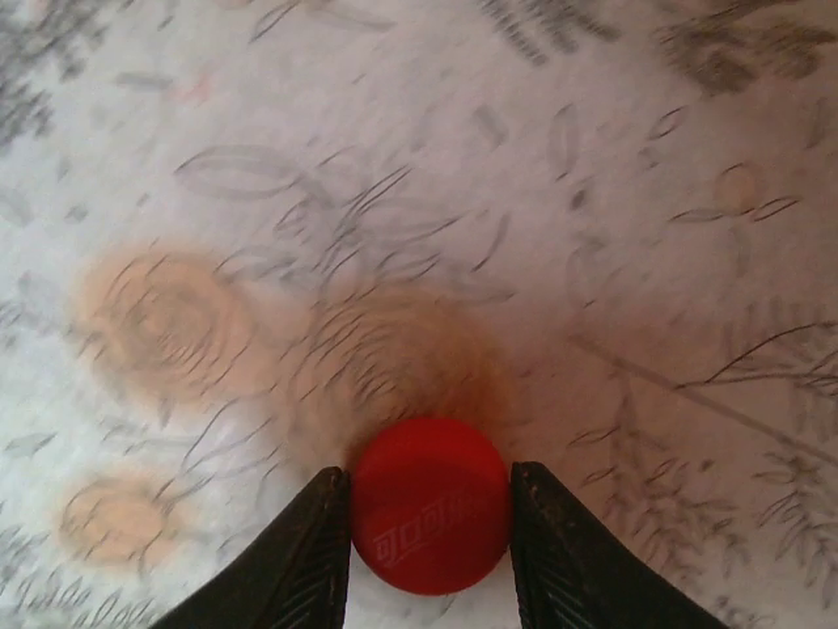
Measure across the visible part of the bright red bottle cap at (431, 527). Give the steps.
True span ≈ 3.1 cm
Edges: (431, 417), (431, 595)
Span in the image = 595 - 417 = 178 px
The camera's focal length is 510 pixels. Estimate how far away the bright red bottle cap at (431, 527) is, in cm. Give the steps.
Distance = focal length × true span / span in the image = 510 × 3.1 / 178 = 8.9 cm
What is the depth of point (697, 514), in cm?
10.2
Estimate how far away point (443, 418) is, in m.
0.095
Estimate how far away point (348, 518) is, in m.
0.090
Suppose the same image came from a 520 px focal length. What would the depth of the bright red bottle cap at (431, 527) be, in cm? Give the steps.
Distance = focal length × true span / span in the image = 520 × 3.1 / 178 = 9.1 cm
